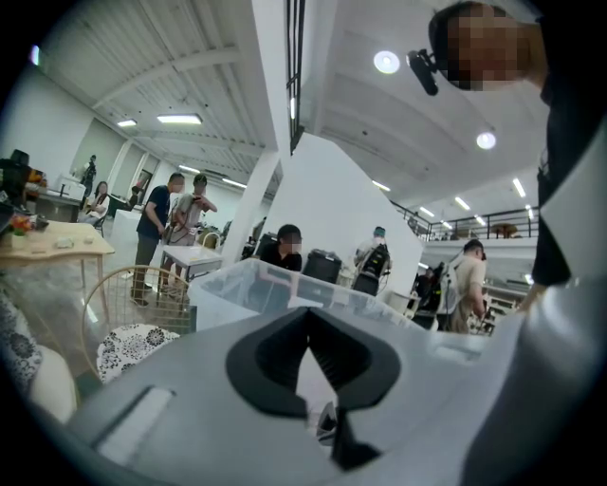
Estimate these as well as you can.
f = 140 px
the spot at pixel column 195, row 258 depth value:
139 centimetres
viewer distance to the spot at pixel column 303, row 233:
288 centimetres
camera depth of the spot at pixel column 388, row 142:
461 centimetres
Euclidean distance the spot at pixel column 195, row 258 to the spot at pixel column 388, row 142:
686 centimetres
